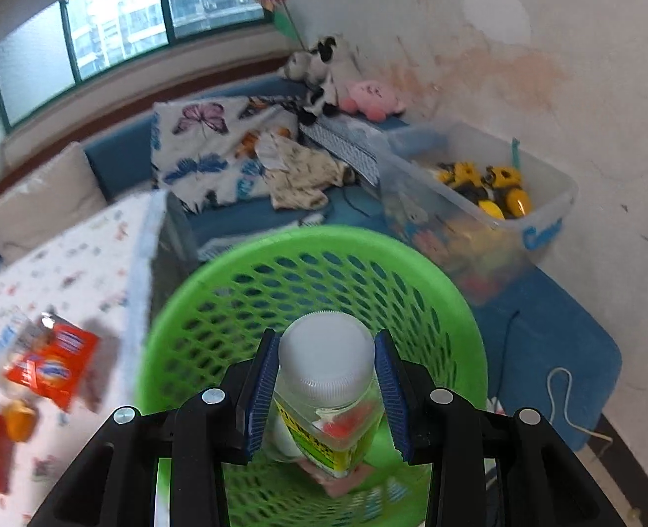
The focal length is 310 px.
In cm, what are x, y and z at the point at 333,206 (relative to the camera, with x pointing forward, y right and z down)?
(92.0, 2.9, -17.4)

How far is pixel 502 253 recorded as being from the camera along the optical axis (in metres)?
0.486

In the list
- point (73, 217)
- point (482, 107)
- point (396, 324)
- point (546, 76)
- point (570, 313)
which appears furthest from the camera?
point (73, 217)

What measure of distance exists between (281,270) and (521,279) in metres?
0.597

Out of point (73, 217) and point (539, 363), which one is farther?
point (73, 217)

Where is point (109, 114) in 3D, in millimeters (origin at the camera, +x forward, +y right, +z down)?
(1068, -1036, -715)

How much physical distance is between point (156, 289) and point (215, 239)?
571 mm

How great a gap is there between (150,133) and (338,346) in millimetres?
1238

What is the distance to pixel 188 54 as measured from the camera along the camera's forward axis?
1363 mm

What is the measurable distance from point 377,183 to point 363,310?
23.33 inches

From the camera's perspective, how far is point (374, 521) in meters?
0.128

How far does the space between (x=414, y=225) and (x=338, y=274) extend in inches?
16.92

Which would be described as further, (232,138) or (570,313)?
(232,138)

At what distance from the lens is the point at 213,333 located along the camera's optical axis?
11.48 inches

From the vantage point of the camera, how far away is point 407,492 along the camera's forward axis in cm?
14.4

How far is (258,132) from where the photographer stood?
1051mm

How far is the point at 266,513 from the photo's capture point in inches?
7.05

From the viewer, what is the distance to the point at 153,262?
0.352 m

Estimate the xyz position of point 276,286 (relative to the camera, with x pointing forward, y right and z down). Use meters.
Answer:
(0.311, -0.049, 0.023)

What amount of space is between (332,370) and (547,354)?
22.91 inches

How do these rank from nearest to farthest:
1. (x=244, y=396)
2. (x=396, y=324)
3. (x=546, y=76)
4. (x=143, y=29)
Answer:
(x=244, y=396), (x=396, y=324), (x=546, y=76), (x=143, y=29)

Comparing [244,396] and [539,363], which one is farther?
[539,363]

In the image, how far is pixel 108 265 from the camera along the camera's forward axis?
358 millimetres
